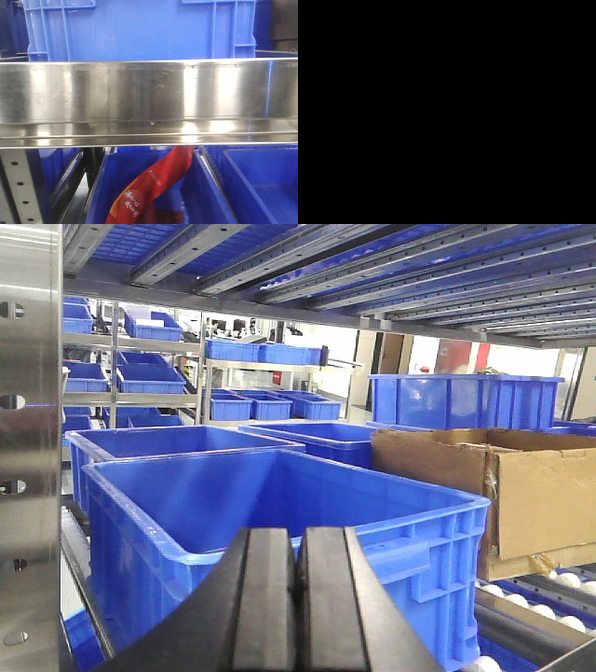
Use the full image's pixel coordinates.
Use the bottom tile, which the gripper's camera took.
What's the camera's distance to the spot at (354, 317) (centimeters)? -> 131.3 centimeters
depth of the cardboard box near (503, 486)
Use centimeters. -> 67.0 centimeters
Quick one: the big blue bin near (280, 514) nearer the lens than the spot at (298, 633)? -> No
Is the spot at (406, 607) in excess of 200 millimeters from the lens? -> Yes
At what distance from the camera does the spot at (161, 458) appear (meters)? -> 0.701 meters
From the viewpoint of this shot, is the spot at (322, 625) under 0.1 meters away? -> Yes
